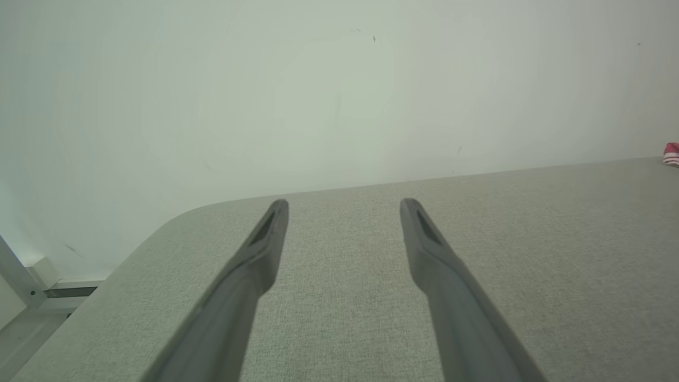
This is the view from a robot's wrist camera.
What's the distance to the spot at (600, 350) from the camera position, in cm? I'd say 19.6 cm.
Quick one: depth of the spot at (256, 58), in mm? 579 mm or so.
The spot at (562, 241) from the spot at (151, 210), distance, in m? Roughly 0.838 m in a straight line.
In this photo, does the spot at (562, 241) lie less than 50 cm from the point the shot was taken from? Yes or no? yes
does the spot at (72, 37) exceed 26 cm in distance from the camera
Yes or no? yes
